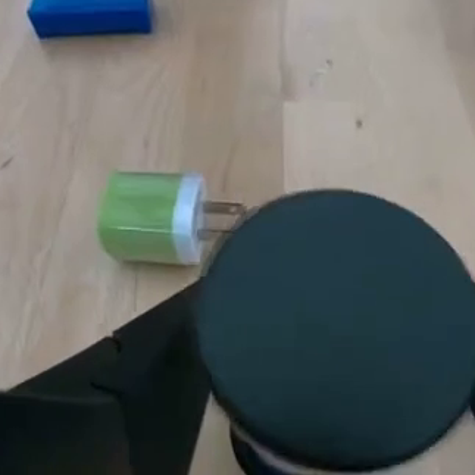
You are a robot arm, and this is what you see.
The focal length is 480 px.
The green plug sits 8.2 cm from the gripper's fingertips.
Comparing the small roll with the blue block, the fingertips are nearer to the small roll.
